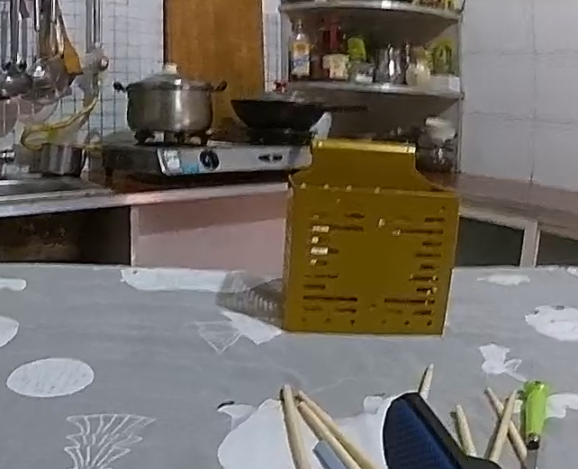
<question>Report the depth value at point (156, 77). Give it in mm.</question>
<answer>1467</answer>
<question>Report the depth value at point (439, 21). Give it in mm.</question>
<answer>2136</answer>
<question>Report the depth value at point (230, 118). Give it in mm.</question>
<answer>1975</answer>
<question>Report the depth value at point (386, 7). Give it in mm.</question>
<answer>2021</answer>
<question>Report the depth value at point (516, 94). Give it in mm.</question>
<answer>2006</answer>
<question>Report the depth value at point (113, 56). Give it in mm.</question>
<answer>1707</answer>
